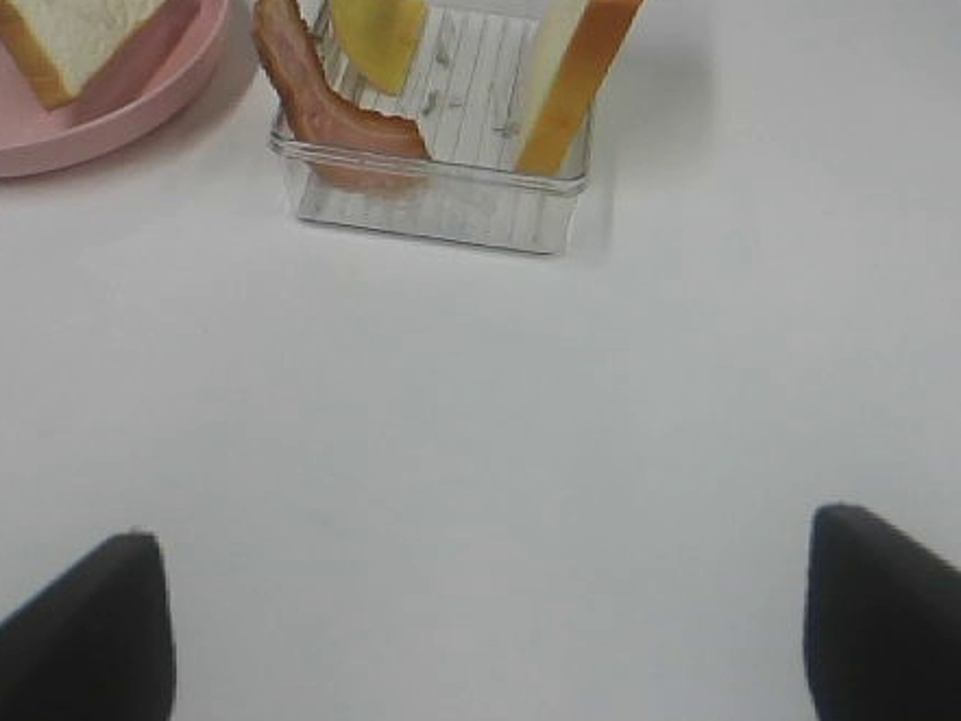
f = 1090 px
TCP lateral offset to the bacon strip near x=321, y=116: Left by 5.7 cm
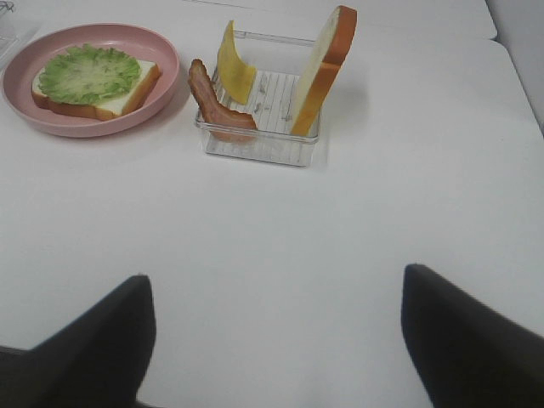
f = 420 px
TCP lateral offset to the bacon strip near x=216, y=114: Left by 5.3 cm
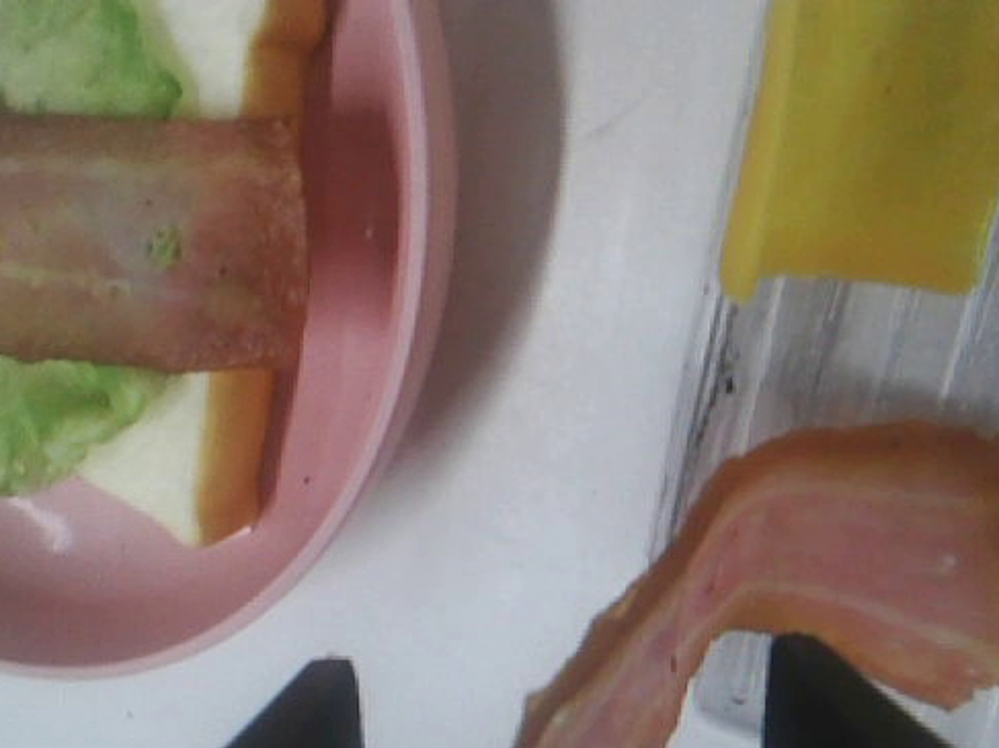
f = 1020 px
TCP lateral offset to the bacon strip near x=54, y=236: Left by 8.6 cm
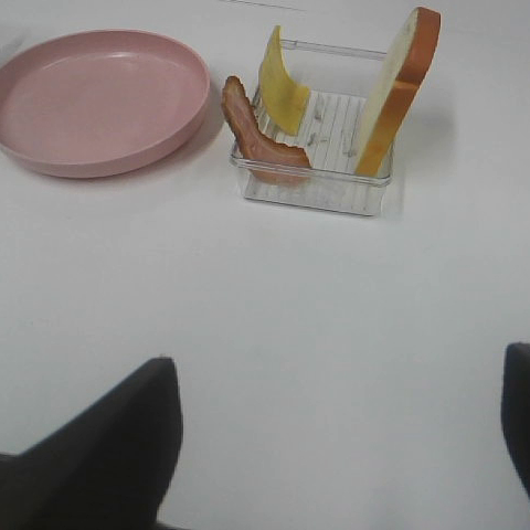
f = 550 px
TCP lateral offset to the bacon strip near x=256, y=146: Left by 5.7 cm
